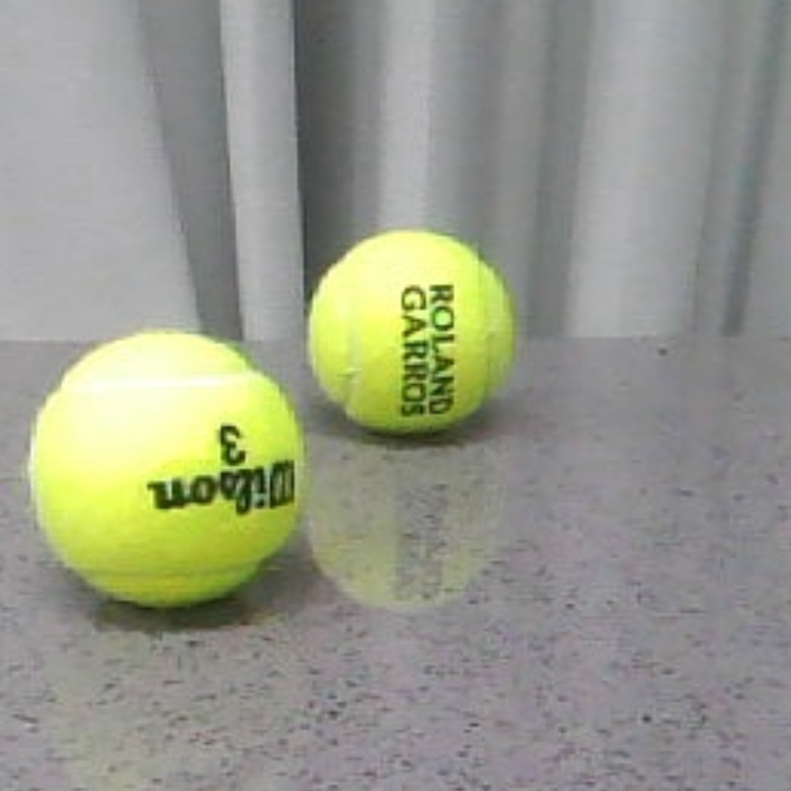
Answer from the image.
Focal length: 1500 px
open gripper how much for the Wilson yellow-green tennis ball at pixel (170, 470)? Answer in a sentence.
It measures about 6.7 cm.
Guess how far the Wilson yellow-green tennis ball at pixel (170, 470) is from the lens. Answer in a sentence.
The camera is 34.6 cm from the Wilson yellow-green tennis ball at pixel (170, 470).
